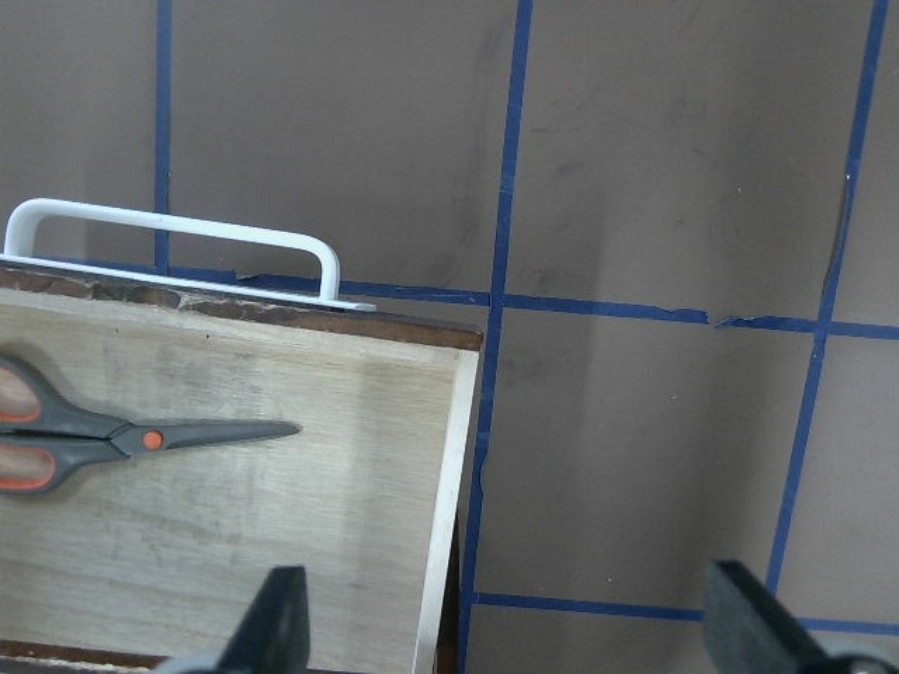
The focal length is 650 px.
How far must the end effector travel sideways and vertically to aim directly at the handle at (x=30, y=211)? [mm] Digits only. Count right and down as positive.
(-220, -105)
How far is the handle at (x=30, y=211) in front of your fingers, counting only the gripper's forward direction? [mm] Digits only.
169
